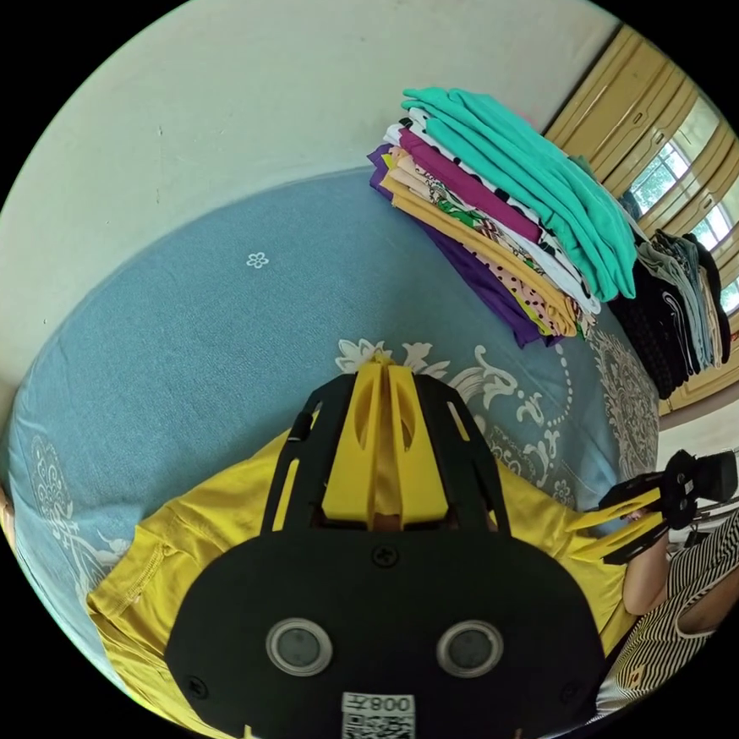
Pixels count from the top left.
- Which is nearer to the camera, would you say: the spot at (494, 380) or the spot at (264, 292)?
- the spot at (264, 292)
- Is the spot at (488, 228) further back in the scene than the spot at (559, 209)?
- yes
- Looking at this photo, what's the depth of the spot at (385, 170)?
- roughly 328 mm
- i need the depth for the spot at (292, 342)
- roughly 239 mm
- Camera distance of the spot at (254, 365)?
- roughly 222 mm
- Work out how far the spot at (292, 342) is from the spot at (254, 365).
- roughly 47 mm
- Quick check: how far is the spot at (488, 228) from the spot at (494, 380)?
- roughly 208 mm
